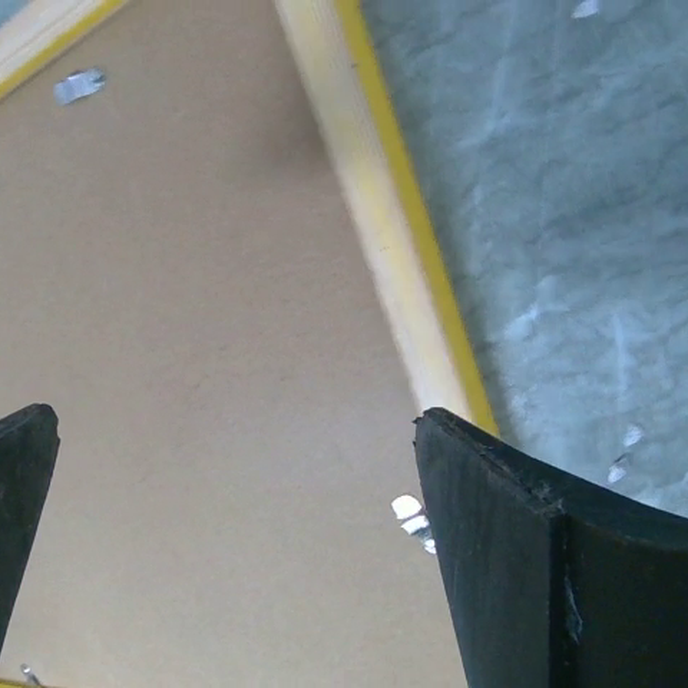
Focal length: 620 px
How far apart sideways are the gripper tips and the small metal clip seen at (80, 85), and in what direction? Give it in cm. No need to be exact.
Left: 6 cm.
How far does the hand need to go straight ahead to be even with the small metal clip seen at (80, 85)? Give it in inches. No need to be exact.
~6 in.
